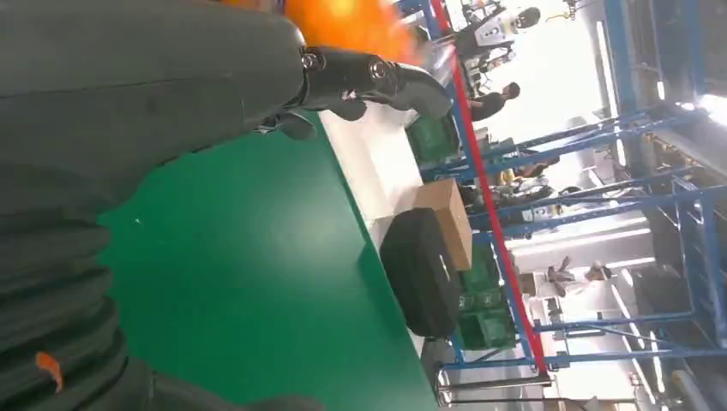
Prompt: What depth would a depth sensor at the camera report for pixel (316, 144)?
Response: Roughly 0.63 m.

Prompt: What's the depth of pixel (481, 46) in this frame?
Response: The depth is 2.86 m.

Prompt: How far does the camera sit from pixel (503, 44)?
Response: Depth: 2.77 m.

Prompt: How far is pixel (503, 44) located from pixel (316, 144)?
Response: About 2.67 m apart.

